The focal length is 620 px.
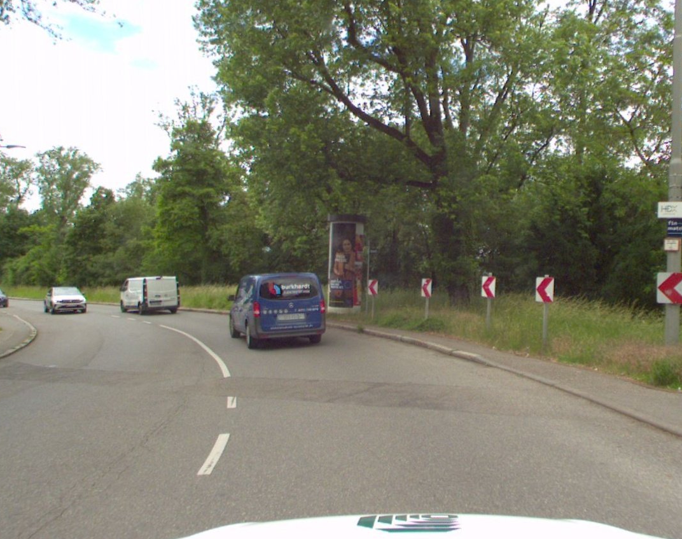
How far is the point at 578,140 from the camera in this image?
1694 centimetres

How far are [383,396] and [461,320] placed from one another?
26.4 feet

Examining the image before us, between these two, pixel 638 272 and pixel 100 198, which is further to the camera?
pixel 100 198

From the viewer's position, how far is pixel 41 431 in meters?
7.47

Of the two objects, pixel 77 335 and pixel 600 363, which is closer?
pixel 600 363

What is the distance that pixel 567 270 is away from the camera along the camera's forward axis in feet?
61.9

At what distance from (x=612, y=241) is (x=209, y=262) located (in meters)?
35.2

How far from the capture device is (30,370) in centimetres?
1390

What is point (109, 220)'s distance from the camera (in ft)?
205

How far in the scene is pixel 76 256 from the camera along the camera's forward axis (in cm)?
6152

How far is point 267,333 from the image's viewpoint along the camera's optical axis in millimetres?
14746

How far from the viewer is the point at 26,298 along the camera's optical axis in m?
64.3

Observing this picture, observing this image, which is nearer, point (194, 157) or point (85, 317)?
point (85, 317)

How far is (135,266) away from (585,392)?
54553 mm

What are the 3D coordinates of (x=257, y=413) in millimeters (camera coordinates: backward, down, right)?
(-7806, 1778, -995)

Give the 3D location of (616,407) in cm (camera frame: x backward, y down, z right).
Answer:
(-691, 160, 323)

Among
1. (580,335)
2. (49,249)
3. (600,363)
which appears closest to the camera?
(600,363)

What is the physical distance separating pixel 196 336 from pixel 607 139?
1387 centimetres

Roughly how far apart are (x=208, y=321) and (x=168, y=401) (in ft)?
58.9

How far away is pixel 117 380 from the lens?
1157cm

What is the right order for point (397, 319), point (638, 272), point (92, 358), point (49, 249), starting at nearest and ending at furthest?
point (92, 358) < point (638, 272) < point (397, 319) < point (49, 249)

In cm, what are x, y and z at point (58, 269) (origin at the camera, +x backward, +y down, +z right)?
(-7098, 11, -3044)

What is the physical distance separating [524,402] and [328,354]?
6646 mm
